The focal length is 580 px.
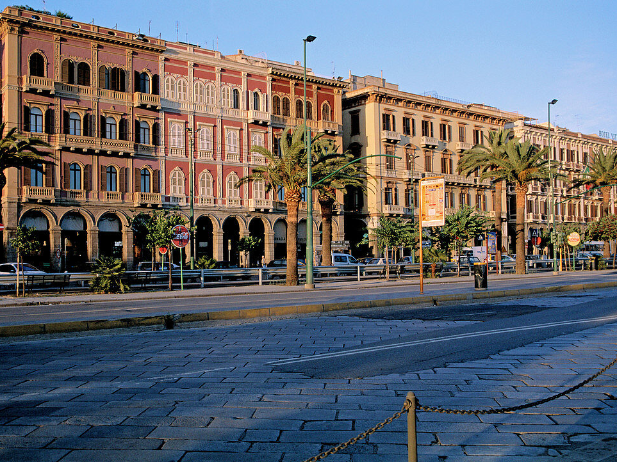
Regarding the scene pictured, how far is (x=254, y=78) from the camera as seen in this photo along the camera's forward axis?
50.6 meters

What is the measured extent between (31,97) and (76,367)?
36.3 m

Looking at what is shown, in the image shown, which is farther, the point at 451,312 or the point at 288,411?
the point at 451,312

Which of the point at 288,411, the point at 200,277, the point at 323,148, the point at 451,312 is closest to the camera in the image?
the point at 288,411

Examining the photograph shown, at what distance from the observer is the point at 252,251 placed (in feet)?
163

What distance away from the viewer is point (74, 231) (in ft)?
136

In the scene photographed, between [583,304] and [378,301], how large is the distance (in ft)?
21.5

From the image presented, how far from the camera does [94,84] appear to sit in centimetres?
4240

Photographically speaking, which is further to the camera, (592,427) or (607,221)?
(607,221)

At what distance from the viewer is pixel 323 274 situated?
37.2 m

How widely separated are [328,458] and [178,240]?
67.0ft

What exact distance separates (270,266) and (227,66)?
60.9 feet

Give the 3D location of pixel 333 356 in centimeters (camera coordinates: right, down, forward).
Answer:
(41, 206, 949)

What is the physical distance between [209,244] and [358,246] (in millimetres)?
16802

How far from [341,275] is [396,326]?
81.8 feet

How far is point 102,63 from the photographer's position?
140 ft

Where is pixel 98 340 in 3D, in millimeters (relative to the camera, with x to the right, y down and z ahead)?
(-4275, 2222, 11654)

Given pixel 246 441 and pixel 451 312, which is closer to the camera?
pixel 246 441

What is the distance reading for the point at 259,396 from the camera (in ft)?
22.4

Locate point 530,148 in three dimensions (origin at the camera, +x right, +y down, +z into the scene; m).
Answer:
(17.22, -6.43, 45.26)

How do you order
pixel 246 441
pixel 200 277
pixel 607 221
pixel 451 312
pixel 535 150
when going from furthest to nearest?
pixel 607 221
pixel 535 150
pixel 200 277
pixel 451 312
pixel 246 441

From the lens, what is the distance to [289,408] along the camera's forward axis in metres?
6.29

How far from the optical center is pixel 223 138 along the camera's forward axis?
48.5m
